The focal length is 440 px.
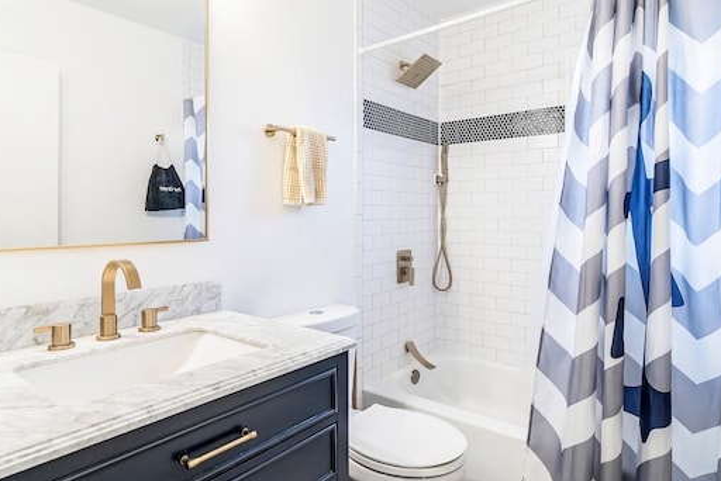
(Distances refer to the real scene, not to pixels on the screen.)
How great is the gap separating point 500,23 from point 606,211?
5.48 feet

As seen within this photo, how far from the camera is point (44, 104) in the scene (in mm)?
1297

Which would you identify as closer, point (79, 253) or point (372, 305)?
point (79, 253)

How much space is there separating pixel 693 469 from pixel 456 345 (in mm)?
1558

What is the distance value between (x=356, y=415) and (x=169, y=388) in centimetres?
98

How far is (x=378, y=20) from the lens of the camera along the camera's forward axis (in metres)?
2.39

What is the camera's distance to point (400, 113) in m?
2.61

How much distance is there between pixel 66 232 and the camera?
4.42ft

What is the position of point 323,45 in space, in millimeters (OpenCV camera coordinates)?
(-173, -934, 2086)

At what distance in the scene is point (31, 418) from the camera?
84 cm

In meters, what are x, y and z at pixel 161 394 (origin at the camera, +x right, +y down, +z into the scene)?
(-0.39, 0.30, 0.92)

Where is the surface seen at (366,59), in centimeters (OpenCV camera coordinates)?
(4, -98, 234)

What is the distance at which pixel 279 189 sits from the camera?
1.90 m

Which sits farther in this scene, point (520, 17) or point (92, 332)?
point (520, 17)

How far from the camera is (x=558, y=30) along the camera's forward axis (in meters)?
2.41

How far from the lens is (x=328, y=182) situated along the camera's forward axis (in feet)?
7.08

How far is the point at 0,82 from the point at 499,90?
7.82 ft

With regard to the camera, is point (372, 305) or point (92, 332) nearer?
point (92, 332)

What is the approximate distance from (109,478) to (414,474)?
0.93 meters

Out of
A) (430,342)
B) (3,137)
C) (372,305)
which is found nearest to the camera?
(3,137)

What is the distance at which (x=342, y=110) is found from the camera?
2212mm

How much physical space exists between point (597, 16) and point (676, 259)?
37.0 inches

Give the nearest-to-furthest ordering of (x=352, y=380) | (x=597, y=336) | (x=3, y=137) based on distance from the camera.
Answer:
(x=3, y=137) < (x=597, y=336) < (x=352, y=380)
